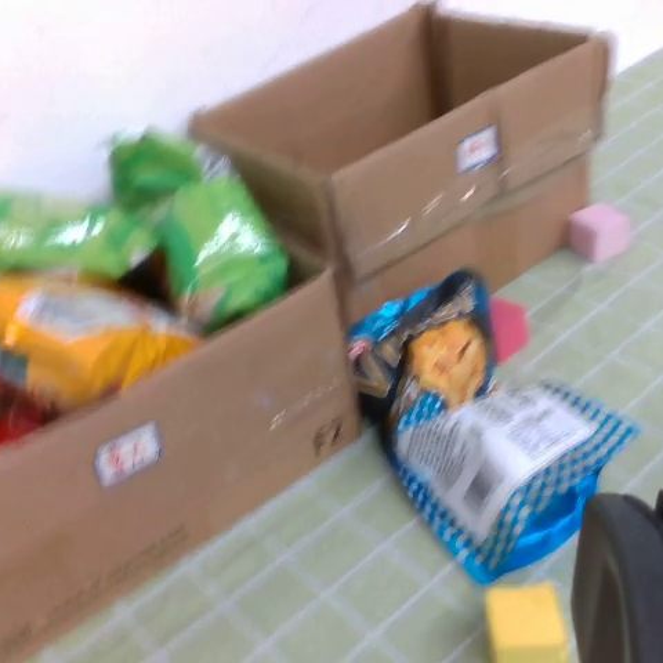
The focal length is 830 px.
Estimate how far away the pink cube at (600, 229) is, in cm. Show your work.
Physical size ~ 5.2 cm
Edge pixels: (600, 203), (600, 260)
Size in the image = 260 - 203 = 57 px
Distance = focal length * physical size / size in the image = 830 * 5.2 / 57 = 75.7 cm
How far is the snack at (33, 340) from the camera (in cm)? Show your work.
Physical size ~ 6.7 cm
Edge pixels: (23, 402), (44, 278)
Size in the image = sqrt((44 - 23)**2 + (402 - 278)**2) = 126 px
Distance = focal length * physical size / size in the image = 830 * 6.7 / 126 = 44.1 cm
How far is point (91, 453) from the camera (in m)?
0.44
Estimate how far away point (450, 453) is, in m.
0.52
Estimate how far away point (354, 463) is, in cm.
57.9
